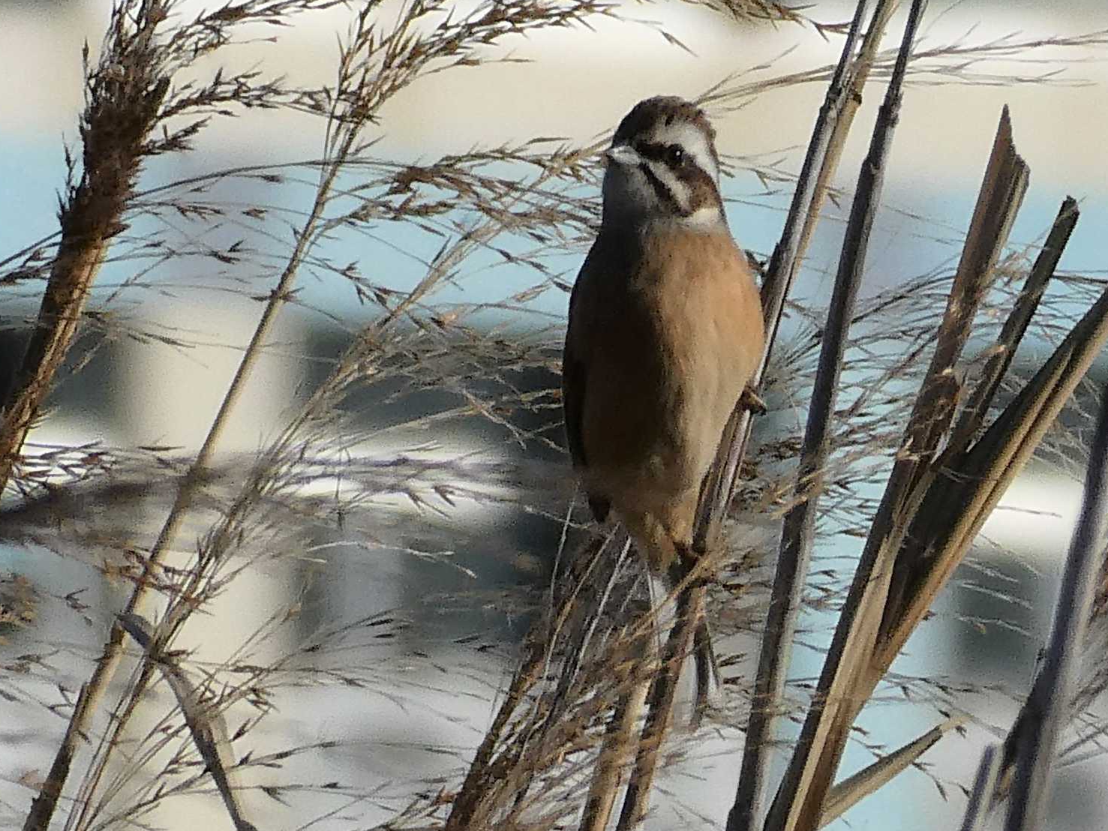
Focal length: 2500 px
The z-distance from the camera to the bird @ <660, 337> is 631 mm.
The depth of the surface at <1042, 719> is 403 mm.
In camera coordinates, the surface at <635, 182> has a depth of 634 mm.
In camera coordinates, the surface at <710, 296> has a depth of 634 mm.
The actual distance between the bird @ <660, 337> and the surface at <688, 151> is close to 48 mm.
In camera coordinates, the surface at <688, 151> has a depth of 634 mm.
